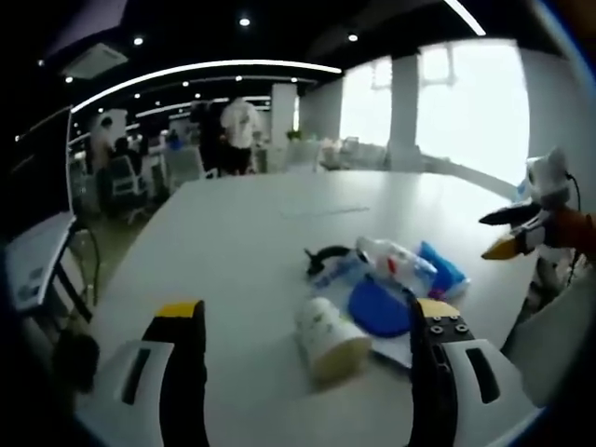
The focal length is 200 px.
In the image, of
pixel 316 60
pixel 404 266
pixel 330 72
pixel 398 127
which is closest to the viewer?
pixel 404 266

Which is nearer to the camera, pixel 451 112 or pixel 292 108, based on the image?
pixel 451 112

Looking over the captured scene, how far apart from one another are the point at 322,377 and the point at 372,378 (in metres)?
0.06

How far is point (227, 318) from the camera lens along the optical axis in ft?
0.77

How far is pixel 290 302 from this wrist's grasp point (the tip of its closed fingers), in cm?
17.0

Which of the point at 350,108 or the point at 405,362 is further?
the point at 350,108

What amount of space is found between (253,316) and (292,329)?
0.193 ft

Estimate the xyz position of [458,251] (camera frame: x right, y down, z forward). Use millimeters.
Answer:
(394, 86, 392)

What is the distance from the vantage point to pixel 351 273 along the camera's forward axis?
0.30 metres

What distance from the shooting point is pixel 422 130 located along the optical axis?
2251 mm

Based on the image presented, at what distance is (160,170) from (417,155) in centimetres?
366.8

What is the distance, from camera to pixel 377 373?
16.4cm

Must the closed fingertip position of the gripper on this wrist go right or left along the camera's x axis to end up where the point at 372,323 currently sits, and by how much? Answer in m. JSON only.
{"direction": "right", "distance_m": 0.091}

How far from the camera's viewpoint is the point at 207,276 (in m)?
0.31

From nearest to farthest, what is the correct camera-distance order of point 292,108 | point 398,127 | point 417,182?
point 417,182
point 398,127
point 292,108

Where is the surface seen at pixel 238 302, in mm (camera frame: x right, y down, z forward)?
(-101, 127, 268)

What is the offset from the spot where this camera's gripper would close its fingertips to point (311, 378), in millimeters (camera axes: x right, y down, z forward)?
(9, 126, 41)

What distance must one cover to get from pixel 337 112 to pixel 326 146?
5.740 feet

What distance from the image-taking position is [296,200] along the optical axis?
0.69m

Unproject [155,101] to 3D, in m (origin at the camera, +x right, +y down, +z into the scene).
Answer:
(-4.178, -3.255, 3.512)

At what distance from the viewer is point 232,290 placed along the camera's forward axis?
0.952 ft

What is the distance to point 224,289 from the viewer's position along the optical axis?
29.0 centimetres

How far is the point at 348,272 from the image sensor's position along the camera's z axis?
0.30 meters

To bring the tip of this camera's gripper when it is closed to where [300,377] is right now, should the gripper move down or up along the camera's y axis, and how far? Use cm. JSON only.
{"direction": "down", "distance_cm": 12.5}

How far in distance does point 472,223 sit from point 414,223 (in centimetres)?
31.0

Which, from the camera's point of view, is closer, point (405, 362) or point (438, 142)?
point (405, 362)

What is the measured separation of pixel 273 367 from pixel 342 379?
0.260 ft
